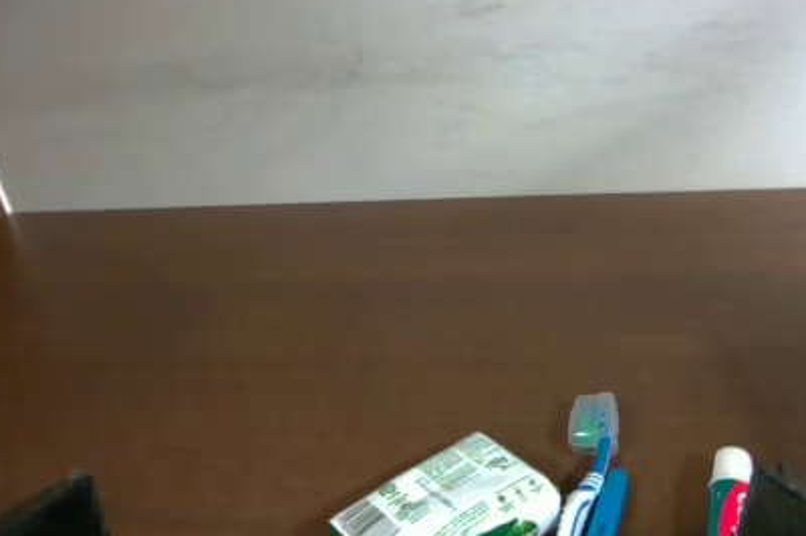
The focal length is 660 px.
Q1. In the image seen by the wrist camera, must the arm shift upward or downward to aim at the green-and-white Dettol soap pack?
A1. down

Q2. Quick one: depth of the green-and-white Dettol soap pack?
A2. 25.8cm

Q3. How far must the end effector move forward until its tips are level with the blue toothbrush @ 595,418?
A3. 19.5cm

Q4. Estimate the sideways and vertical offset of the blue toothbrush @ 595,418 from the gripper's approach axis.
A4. 8.4cm right; 13.9cm down

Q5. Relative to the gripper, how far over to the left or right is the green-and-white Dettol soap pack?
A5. 0.4cm right

